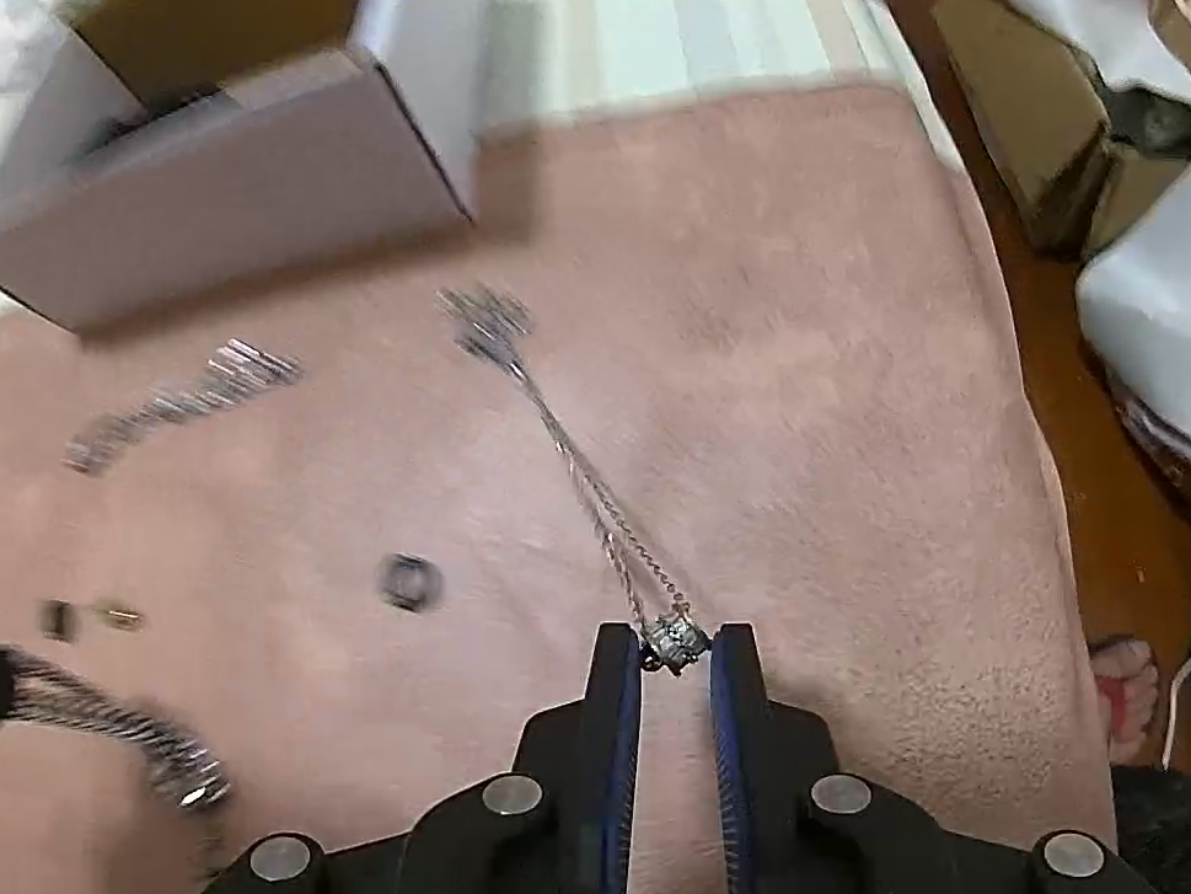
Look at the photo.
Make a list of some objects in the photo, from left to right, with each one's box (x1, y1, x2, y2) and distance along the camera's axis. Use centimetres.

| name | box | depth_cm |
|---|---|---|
| silver chain bracelet | [66, 339, 302, 476] | 21.0 |
| small black object | [381, 555, 444, 612] | 18.1 |
| brown cardboard box | [1084, 140, 1190, 257] | 50.0 |

